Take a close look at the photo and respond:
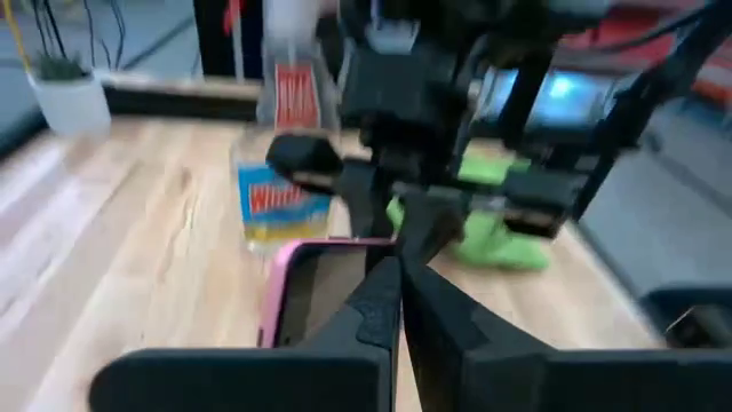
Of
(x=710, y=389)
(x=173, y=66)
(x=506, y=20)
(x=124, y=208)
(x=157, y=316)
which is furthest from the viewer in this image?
(x=173, y=66)

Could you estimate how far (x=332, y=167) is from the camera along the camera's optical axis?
25.5cm

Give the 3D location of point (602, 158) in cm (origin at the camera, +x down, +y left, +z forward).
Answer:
(-9.8, -45.1, 71.1)

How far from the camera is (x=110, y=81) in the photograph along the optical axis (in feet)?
2.037

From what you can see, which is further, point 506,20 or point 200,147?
point 200,147

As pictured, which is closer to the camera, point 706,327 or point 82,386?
point 82,386

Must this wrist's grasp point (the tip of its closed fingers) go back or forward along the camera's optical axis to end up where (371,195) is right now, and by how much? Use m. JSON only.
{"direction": "forward", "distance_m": 0.114}

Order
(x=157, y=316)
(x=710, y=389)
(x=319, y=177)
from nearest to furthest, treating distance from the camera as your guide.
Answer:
(x=710, y=389) < (x=319, y=177) < (x=157, y=316)

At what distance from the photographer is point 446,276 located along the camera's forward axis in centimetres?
41.4

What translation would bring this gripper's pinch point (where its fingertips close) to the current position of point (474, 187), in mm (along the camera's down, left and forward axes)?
(-32, -51, 107)

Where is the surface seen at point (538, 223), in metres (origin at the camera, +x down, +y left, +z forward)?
(0.008, -0.097, 0.213)

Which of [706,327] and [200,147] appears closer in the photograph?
[706,327]

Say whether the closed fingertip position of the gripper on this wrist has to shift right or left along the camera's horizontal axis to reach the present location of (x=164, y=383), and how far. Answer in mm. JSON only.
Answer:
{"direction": "left", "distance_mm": 30}

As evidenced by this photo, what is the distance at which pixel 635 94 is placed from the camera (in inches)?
25.41

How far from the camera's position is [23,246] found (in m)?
0.357

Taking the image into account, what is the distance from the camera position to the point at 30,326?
0.975ft

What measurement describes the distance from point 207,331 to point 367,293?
0.951 feet

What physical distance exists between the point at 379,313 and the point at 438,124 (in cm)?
14.8

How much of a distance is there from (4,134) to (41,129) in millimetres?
47

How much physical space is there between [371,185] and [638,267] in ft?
6.159

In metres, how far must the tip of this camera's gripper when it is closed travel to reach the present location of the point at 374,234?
0.111

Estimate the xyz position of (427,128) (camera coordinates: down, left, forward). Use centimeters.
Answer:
(-4.3, -3.1, 19.8)

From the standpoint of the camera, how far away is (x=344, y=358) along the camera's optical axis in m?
0.034

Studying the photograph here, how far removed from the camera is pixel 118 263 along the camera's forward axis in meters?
0.358

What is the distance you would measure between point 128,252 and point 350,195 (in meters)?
0.276

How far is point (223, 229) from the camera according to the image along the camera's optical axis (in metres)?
0.417
